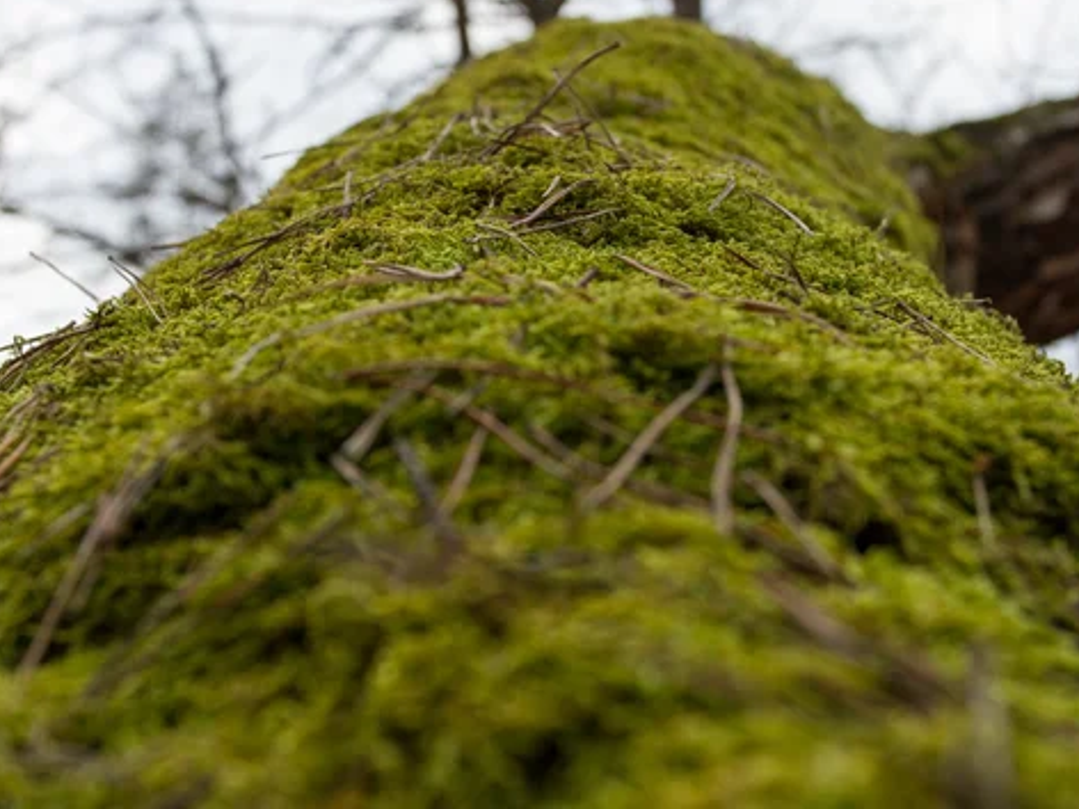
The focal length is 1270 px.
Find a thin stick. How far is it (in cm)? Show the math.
Position in the image: (355, 318)
Edge pixels: (229, 371), (506, 298)
Apparent span = √((506 − 229)² + (371 − 298)²) = 286 px
Real span ≈ 5.7 cm
Distance = focal length × real span / apparent span = 1270 × 5.7 / 286 = 25.3 cm
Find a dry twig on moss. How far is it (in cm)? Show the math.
Position in the image: (92, 554)
Edge pixels: (19, 670), (158, 458)
Apparent span = √((158 − 19)² + (670 − 458)²) = 254 px
Real span ≈ 4.2 cm
Distance = focal length × real span / apparent span = 1270 × 4.2 / 254 = 21.0 cm
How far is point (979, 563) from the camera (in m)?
0.205
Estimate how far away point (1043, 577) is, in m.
0.208
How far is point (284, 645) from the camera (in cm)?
18.3
